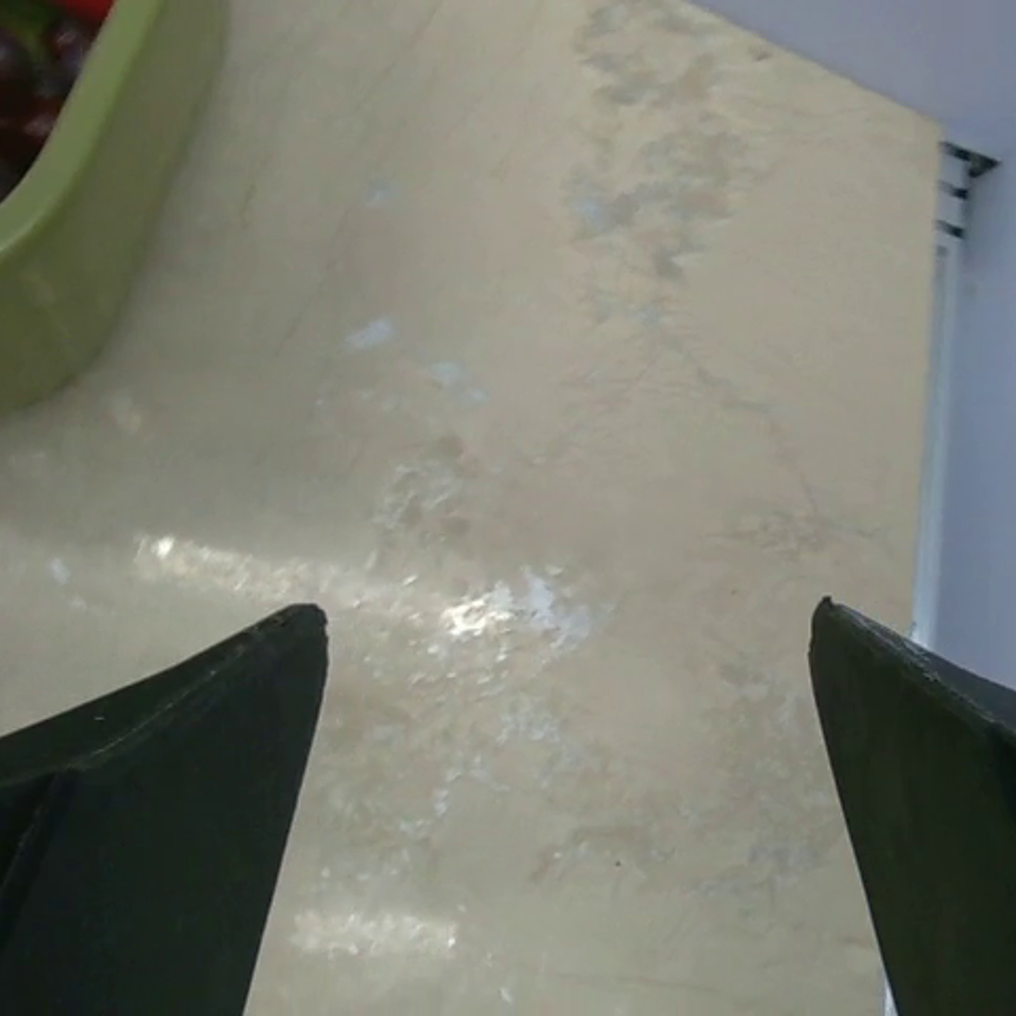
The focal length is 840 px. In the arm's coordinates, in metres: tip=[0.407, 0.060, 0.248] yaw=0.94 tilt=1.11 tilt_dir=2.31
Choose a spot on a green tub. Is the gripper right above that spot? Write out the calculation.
Green tub: at (3, 348)
Spot straight below the gripper: (374, 659)
Offset right in the image ≈ -0.128 m
Offset up in the image ≈ 0.086 m
Image right, in the arm's axes = (cos(yaw), sin(yaw)) = (cos(0.94), sin(0.94)) = (0.590, 0.808)
Image up, in the arm's axes = (-sin(yaw), cos(yaw)) = (-0.808, 0.590)
Move = offset right × image right + offset up × image up = -0.128 × (0.590, 0.808) + 0.086 × (-0.808, 0.590) = (-0.145, -0.053) m
Target = tip + move = (0.407, 0.060) + (-0.145, -0.053) = (0.262, 0.007) m
Length of the move = √((-0.145)² + (-0.053)²) = 0.154 m
Lined up (within 0.02 m)? 0.154 ≥ 0.02, so no
